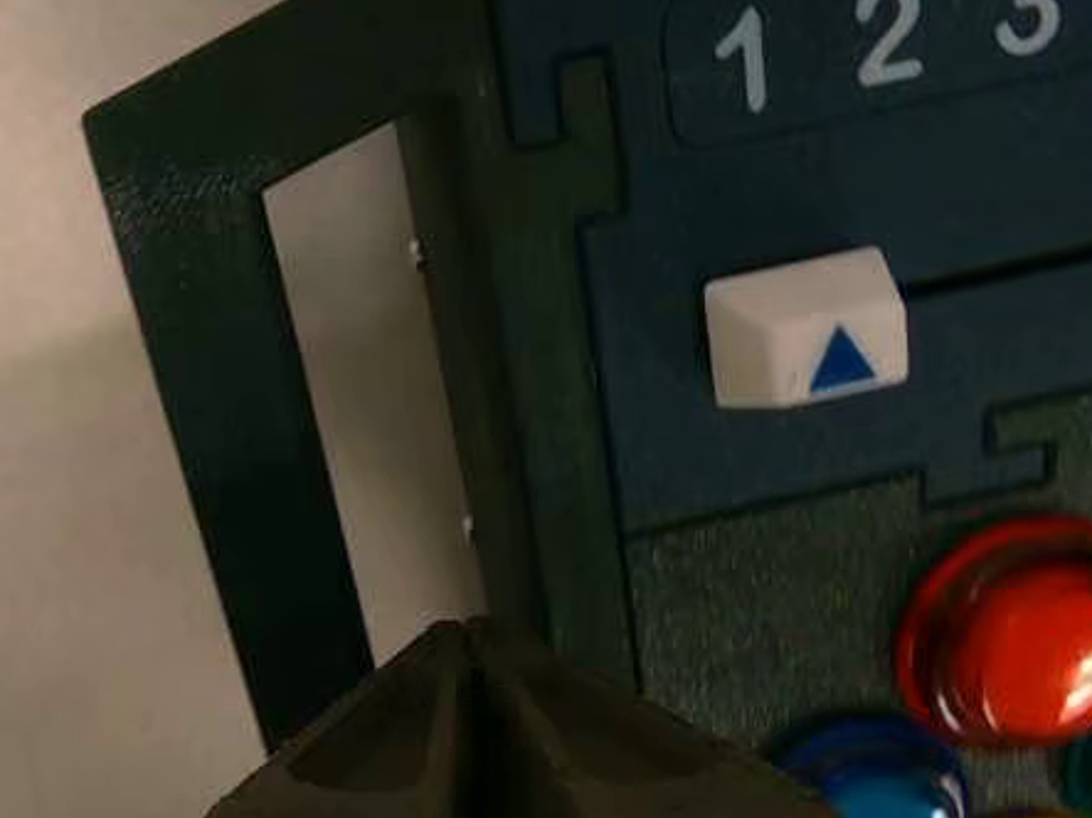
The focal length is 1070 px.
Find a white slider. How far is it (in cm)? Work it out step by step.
Position in the image: (807, 331)
Edge pixels: (707, 353), (905, 310)
Size in pixels = √((905 - 707)² + (353 - 310)²) = 203 px
Actual size ≈ 2.0 cm
Depth = focal length · actual size / size in pixels = 1070 · 2.0 / 203 = 10.5 cm
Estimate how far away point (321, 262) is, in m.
0.193
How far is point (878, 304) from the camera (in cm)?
10.7
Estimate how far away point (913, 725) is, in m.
0.143
